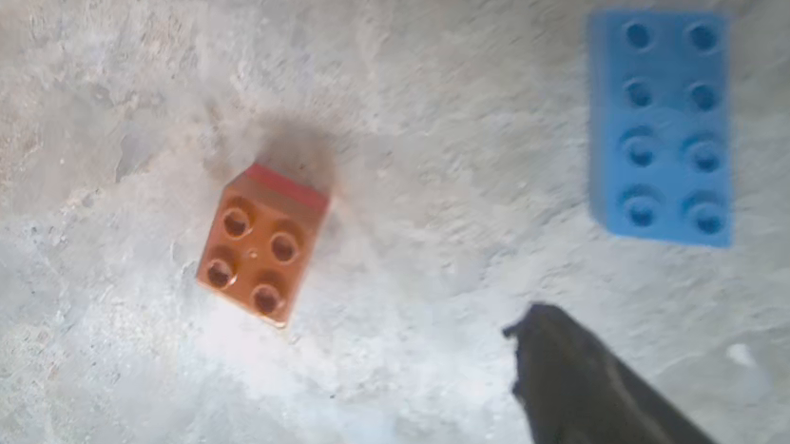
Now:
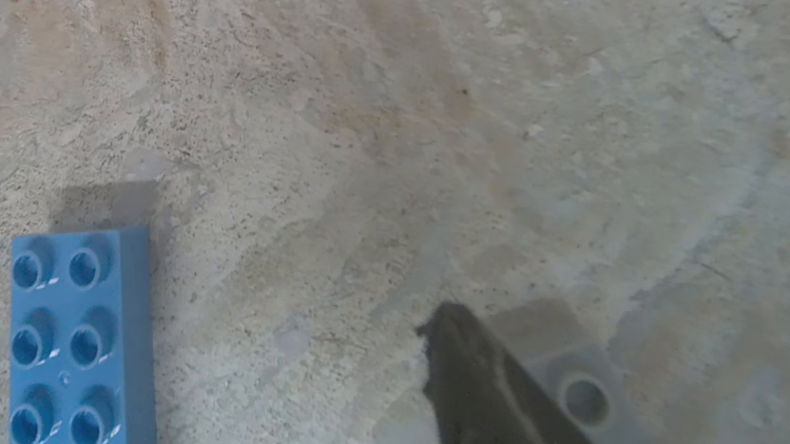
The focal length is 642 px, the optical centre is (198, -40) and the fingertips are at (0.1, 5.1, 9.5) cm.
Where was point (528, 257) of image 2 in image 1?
out of view
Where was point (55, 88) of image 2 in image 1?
out of view
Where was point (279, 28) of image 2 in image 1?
out of view
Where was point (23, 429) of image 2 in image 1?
[632, 156]
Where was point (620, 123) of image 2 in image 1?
out of view
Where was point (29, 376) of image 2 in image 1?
[634, 119]
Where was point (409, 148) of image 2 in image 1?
out of view
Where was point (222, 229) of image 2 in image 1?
[781, 24]
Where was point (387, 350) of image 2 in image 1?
out of view
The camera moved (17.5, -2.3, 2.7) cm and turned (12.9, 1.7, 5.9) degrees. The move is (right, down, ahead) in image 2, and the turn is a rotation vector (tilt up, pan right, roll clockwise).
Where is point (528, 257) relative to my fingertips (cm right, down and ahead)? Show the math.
In image 1: out of view, so can't triangulate
Depth by eye ≈ 14.9 cm
Right of the camera ≈ 7.7 cm
Down from the camera ≈ 6.4 cm
Offset = (right, down, depth) - fingertips = (7.7, 6.4, 14.9) - (0.1, 5.1, 9.5) = (7.6, 1.3, 5.4) cm
Would the fingertips close on that exact spot? no
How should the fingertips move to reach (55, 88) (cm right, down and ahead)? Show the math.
In image 1: out of view, so can't triangulate
Depth by eye ≈ 20.0 cm
Right of the camera ≈ -4.4 cm
Down from the camera ≈ 3.7 cm
Offset = (right, down, depth) - fingertips = (-4.4, 3.7, 20.0) - (0.1, 5.1, 9.5) = (-4.5, -1.4, 10.5) cm
Would the fingertips close on that exact spot? no
